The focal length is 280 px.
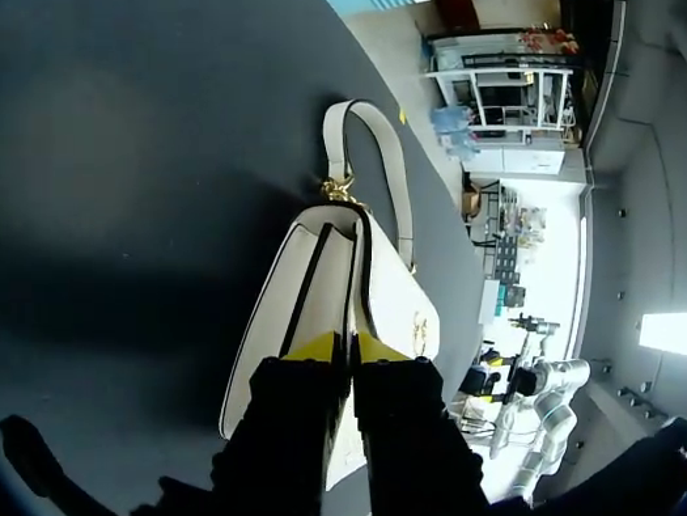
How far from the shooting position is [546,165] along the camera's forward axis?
13.210 ft

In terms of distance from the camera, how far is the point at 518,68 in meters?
2.158

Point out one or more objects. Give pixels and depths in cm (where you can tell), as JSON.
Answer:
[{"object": "small gold clasp", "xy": [423, 330]}, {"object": "bag", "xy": [321, 294], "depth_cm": 12.0}, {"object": "strap", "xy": [395, 172], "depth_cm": 25.4}]

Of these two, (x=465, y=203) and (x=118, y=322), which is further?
(x=465, y=203)

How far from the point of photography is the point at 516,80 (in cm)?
242.3

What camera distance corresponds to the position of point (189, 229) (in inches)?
4.17

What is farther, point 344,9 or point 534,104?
point 534,104

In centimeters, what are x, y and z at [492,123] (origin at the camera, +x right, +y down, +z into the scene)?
(238.9, -209.2, 357.3)

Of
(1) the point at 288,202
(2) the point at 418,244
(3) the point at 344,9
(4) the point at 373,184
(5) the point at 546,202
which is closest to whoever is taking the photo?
(1) the point at 288,202

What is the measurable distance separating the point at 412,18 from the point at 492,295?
3315 mm

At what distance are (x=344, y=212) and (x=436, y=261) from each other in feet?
1.162

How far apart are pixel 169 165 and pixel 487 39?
3863 mm

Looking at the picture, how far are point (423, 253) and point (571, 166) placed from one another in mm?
6049

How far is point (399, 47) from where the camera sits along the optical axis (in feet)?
7.048

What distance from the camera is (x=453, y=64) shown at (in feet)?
8.779

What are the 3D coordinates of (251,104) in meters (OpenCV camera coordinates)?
(-0.048, -0.078, 0.122)

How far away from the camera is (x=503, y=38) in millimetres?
2152

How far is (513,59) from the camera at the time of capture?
6.997 feet
